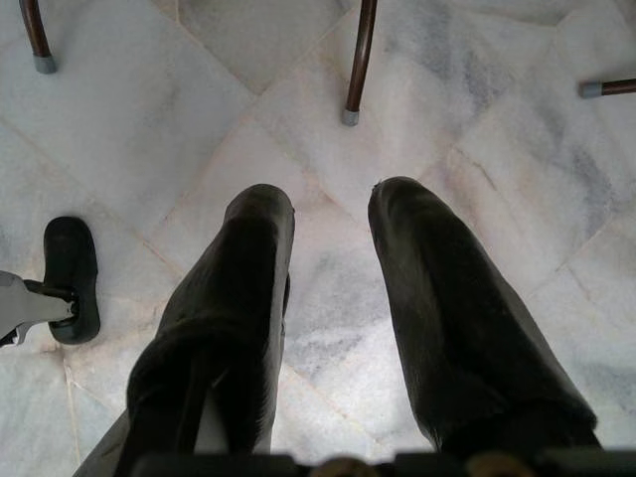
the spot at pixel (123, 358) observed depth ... 25.1 inches.
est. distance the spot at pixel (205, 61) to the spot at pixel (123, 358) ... 19.1 inches.
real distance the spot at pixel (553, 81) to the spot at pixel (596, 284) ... 14.2 inches.
